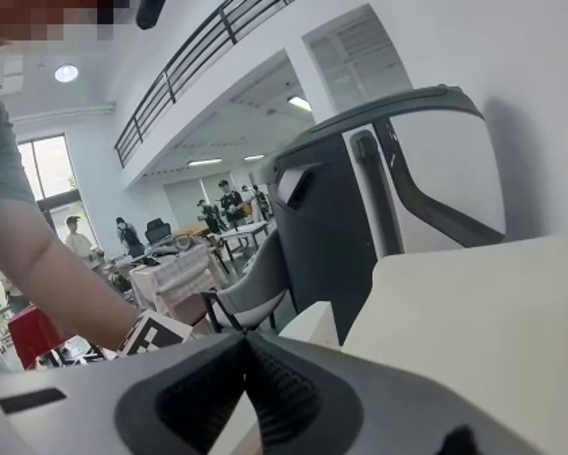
1. which is nearer, the surface at (395, 166) or the surface at (230, 49)
surface at (395, 166)
2. Which is closer to the camera if you compare the surface at (292, 50) and the surface at (279, 85)?
surface at (292, 50)
3. In this picture, how far from the camera is the surface at (381, 178) (meters)?
0.461
4. Which sits further from the lens, the surface at (378, 305) or the surface at (335, 369)?
surface at (378, 305)
5. Estimate the distance that separates the surface at (230, 49) and the surface at (378, 305). (in meters)
3.339
